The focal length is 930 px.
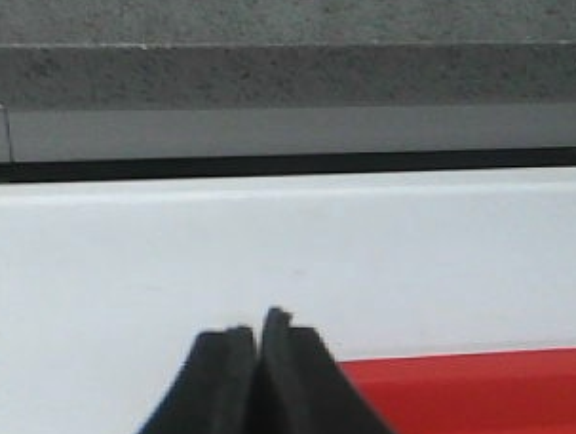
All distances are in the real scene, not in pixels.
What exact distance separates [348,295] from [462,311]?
2.39 inches

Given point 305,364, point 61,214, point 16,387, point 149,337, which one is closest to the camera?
point 305,364

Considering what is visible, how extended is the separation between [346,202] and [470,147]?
0.086m

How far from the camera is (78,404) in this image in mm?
439

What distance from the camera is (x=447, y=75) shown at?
0.539m

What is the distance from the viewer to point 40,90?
1.671 ft

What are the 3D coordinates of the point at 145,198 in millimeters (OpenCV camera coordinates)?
(-85, -11, 552)

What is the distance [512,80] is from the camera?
0.549 metres

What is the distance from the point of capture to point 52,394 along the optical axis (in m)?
0.442

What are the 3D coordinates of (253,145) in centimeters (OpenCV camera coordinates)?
(-2.1, -4.4, 57.3)

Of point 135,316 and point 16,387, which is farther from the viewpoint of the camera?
point 135,316

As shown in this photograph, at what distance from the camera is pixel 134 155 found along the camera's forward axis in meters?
0.568

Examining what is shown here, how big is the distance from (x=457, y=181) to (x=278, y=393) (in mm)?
503

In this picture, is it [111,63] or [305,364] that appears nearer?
[305,364]

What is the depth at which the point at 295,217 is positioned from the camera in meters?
0.552

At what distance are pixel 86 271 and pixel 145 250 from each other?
0.116ft

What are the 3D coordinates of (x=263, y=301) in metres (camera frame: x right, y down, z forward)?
(-0.013, 0.045, 0.498)

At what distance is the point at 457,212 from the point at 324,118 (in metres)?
0.099

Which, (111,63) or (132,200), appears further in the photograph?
(132,200)

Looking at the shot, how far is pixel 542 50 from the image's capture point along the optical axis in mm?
536

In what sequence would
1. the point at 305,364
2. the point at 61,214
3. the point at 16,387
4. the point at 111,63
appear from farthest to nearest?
the point at 61,214
the point at 111,63
the point at 16,387
the point at 305,364

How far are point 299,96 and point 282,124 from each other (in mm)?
29

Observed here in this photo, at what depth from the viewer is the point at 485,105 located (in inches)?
22.07
